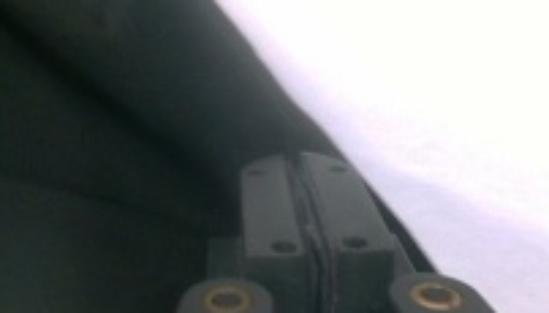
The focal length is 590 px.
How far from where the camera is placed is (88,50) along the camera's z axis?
0.564 ft

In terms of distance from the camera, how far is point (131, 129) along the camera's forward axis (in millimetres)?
169

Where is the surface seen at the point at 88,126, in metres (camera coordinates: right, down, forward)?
(-0.054, -0.009, 0.170)

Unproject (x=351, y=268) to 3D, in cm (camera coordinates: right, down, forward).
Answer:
(1.0, 1.5, 7.9)

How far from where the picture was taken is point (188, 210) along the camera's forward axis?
0.534ft

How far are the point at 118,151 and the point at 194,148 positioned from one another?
0.02 m

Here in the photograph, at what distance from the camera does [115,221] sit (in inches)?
6.34

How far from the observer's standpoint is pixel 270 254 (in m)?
0.08

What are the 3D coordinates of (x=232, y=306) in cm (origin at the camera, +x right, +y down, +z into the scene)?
(-0.5, 1.9, 7.3)

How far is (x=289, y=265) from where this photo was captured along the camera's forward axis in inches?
3.09

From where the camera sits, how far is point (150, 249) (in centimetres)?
15.9

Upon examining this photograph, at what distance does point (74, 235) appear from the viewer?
0.16 metres

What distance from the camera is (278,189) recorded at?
9.6 cm
